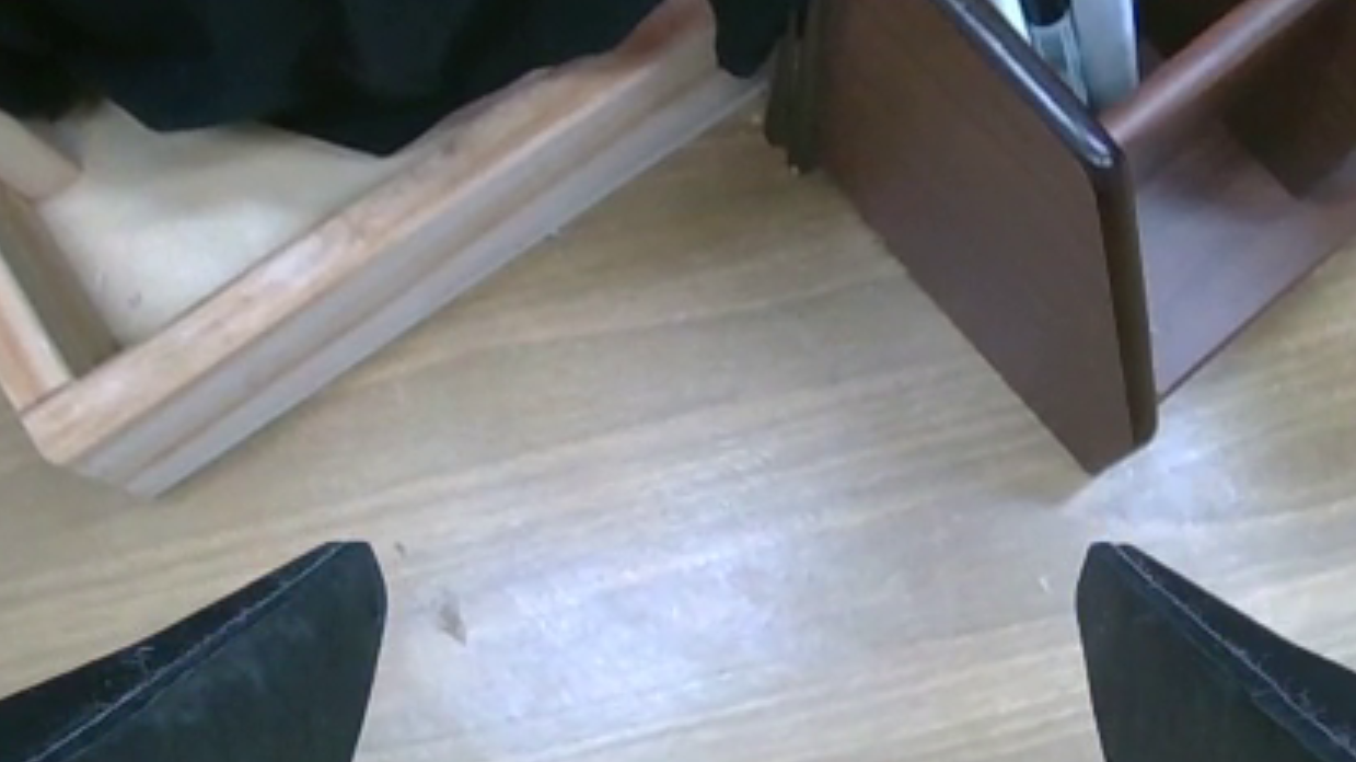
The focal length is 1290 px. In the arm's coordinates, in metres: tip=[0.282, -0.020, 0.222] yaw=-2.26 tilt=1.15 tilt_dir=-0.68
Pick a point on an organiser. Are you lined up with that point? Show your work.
Organiser: pixel (1104, 247)
Going straight down, the gripper lands at: (771, 689)
Gap right in the image ~ 0.070 m
Gap up in the image ~ 0.080 m
Image right, in the arm's axes = (cos(yaw), sin(yaw)) = (cos(-2.26), sin(-2.26)) = (-0.636, -0.772)
Image up, in the arm's axes = (-sin(yaw), cos(yaw)) = (0.772, -0.636)
Move = gap right * image right + gap up * image up = 0.070 * (-0.636, -0.772) + 0.080 * (0.772, -0.636) = (0.017, -0.105) m
Target = tip + move = (0.282, -0.020) + (0.017, -0.105) = (0.299, -0.125) m
Distance to move = sqrt(0.017**2 + (-0.105)**2) = 0.106 m
Lined up (within 0.02 m)? 0.106 >= 0.02, so no
